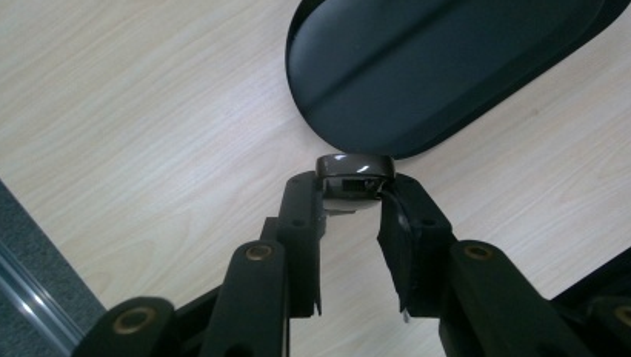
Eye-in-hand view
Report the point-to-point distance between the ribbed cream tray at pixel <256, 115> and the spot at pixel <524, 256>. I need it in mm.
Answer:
not in the image
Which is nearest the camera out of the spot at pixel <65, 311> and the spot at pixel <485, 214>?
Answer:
the spot at pixel <485, 214>
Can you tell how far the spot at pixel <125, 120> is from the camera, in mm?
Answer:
~279 millimetres
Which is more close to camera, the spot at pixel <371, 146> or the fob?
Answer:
the fob
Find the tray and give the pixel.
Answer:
<422, 63>
